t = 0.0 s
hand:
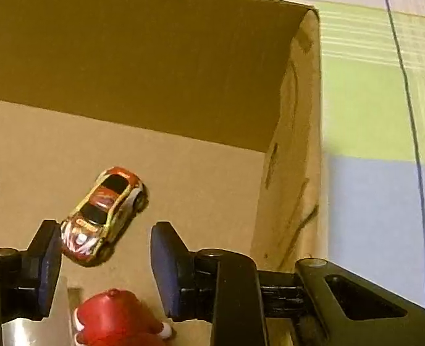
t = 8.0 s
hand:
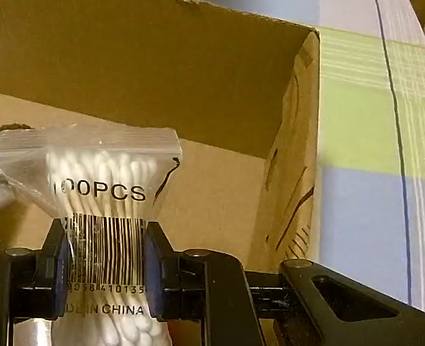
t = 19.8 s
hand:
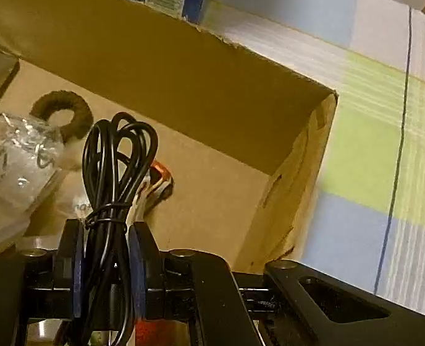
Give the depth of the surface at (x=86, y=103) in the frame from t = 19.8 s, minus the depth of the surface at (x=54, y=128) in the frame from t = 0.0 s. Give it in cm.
5.9
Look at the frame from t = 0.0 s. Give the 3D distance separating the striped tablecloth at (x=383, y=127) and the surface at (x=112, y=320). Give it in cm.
24.6
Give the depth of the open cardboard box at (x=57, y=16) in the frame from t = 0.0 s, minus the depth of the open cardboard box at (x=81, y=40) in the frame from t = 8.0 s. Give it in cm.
-4.9
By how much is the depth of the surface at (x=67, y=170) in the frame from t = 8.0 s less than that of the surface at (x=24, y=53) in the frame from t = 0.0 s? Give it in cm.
13.1
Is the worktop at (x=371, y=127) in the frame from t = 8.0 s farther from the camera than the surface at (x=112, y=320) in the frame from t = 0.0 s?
yes
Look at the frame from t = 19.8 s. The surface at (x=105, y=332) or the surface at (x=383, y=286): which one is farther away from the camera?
surface at (x=383, y=286)
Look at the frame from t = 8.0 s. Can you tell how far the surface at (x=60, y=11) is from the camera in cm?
26.8
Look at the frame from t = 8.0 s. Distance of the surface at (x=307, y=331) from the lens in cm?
7.7
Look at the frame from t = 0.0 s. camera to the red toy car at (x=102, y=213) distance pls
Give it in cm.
26.6
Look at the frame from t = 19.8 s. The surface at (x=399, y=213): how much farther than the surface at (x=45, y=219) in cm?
7.5
